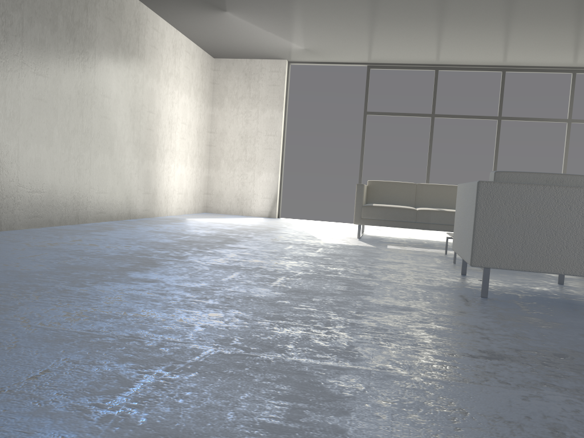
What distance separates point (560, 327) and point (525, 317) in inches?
6.2

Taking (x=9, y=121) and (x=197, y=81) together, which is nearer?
(x=9, y=121)

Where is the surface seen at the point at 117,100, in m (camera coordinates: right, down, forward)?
(-1.88, -1.28, 5.47)

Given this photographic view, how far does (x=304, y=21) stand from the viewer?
6.07 m

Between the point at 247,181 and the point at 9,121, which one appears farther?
the point at 247,181

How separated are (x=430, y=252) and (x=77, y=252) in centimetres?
296

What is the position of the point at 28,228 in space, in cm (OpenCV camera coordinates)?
(-222, 8, 427)

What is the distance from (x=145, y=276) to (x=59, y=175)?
2573 millimetres

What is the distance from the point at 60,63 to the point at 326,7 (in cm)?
282

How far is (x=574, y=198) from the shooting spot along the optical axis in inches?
97.1

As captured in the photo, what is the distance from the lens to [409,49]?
6.95 metres

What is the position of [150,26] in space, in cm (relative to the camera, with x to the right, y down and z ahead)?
(-169, -230, 604)

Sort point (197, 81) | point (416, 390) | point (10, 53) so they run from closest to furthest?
point (416, 390), point (10, 53), point (197, 81)

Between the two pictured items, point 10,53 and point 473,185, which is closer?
point 473,185

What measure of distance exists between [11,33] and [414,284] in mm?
3547

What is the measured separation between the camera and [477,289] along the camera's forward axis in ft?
9.24

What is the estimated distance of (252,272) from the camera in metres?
2.86

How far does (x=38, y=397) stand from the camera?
1.10 metres

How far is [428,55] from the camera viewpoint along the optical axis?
282 inches

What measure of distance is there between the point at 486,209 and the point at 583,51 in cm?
524

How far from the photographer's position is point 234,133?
8152mm

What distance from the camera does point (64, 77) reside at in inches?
180

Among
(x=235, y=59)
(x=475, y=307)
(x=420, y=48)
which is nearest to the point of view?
(x=475, y=307)
